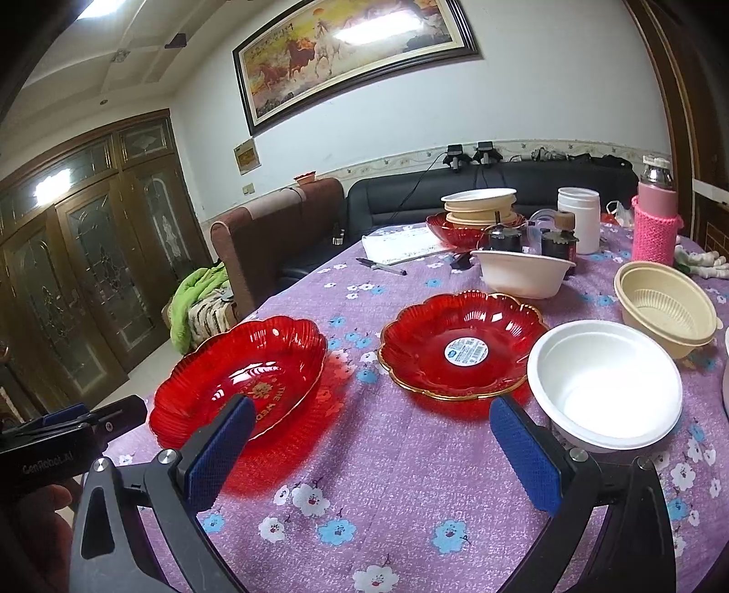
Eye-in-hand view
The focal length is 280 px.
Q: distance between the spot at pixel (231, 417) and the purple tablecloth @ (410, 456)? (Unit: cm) 13.7 cm.
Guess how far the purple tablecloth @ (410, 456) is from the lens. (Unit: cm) 17.9 cm.
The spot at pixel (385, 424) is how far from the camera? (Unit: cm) 21.0 cm.
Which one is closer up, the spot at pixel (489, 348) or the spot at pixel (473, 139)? The spot at pixel (489, 348).
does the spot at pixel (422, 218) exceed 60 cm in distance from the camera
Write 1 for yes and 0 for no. 1
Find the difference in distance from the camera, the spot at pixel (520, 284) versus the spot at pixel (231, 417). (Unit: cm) 18.9 cm.
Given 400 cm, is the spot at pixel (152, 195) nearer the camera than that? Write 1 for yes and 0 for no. 1
